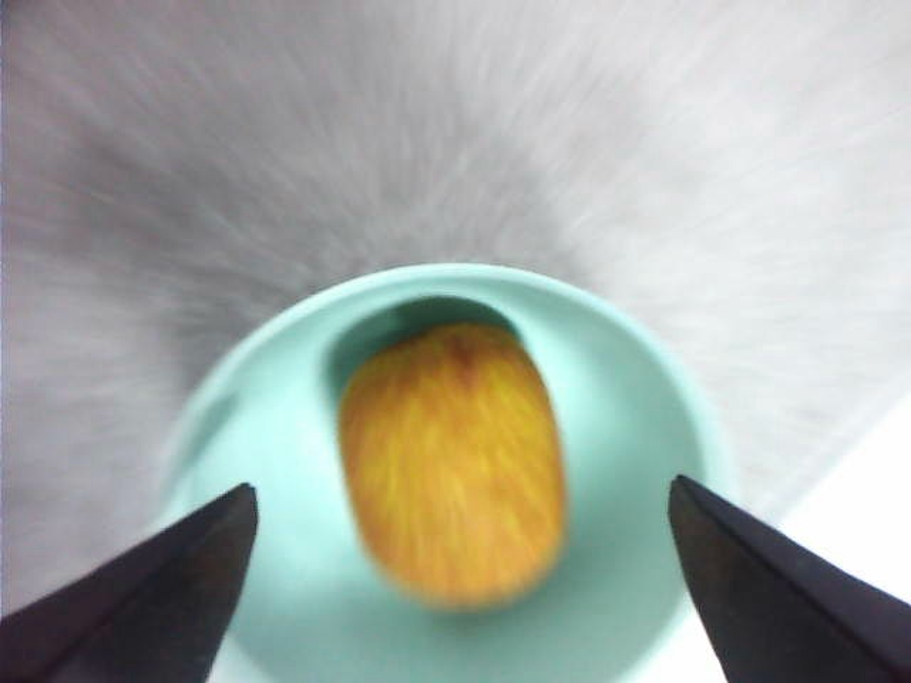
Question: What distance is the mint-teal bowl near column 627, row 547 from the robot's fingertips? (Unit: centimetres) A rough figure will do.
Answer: 9 cm.

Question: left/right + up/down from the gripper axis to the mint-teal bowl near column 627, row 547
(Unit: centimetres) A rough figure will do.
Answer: 5 cm right and 6 cm down.

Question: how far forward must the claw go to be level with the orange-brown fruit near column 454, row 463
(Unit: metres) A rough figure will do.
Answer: 0.02 m.

